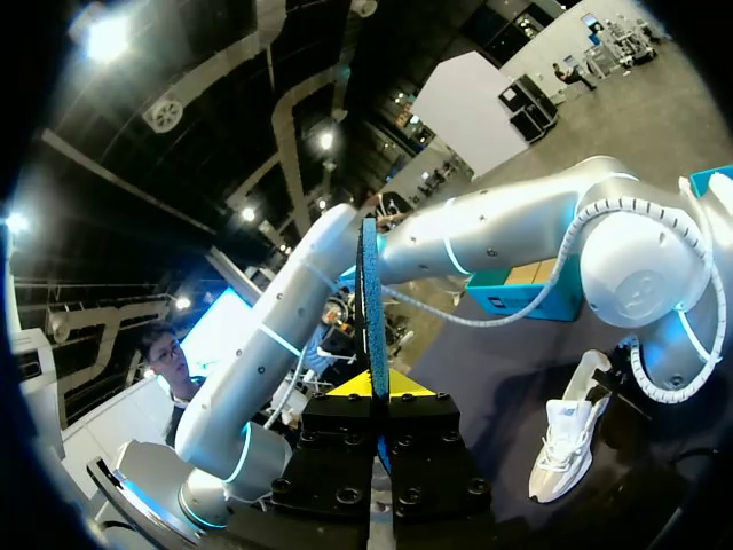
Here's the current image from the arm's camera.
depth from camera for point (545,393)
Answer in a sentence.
The distance between the lens and point (545,393) is 409 mm.
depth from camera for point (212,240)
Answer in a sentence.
The distance between the lens and point (212,240) is 5460 mm.
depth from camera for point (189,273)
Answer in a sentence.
The distance between the lens and point (189,273) is 5168 mm.
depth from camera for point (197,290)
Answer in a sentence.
The distance between the lens and point (197,290) is 5666 mm.
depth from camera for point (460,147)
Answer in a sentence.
The distance between the lens and point (460,147) is 5276 mm.
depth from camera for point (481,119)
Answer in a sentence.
The distance between the lens and point (481,119) is 4408 mm.
